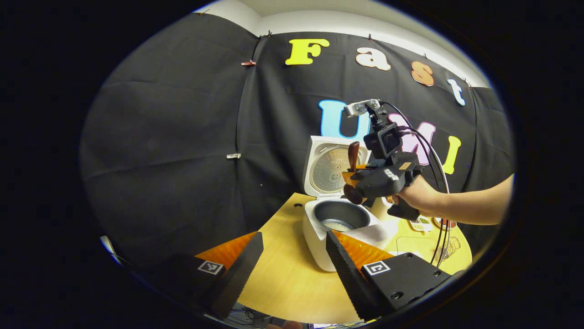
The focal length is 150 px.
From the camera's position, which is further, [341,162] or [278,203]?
[278,203]

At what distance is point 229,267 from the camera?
0.232 ft

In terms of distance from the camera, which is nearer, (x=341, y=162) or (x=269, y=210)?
(x=341, y=162)

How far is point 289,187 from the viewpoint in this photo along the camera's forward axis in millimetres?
951

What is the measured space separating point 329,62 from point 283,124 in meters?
0.557

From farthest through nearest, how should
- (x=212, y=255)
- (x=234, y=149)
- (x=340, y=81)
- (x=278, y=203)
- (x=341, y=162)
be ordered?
(x=278, y=203) → (x=234, y=149) → (x=340, y=81) → (x=341, y=162) → (x=212, y=255)

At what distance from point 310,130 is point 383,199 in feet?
1.891

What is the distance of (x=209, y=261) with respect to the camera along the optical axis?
7.0 centimetres

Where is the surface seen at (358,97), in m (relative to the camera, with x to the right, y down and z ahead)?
(0.373, -0.461, 0.685)

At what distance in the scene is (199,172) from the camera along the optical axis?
0.650m

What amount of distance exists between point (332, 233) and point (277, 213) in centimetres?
59.0

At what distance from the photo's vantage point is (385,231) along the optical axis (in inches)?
11.42

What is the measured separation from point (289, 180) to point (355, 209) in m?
0.521

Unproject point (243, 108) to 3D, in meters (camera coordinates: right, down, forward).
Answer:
(-0.323, -0.435, 0.837)

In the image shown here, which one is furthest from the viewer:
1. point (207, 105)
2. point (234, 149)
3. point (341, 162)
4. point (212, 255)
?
point (234, 149)

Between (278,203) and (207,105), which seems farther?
(278,203)

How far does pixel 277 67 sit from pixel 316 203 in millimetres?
959

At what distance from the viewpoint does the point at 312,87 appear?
744mm

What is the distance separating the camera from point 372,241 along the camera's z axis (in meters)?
0.268

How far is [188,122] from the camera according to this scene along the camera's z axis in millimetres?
531

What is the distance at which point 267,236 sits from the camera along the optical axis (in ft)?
1.650

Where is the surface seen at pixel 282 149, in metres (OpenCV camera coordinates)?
(-0.068, -0.131, 0.885)

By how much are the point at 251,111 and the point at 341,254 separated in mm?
960
